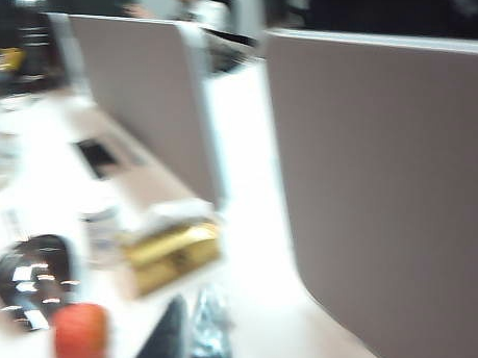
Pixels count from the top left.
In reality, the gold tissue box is 2.6 inches wide.
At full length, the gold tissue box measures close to 4.9 inches.
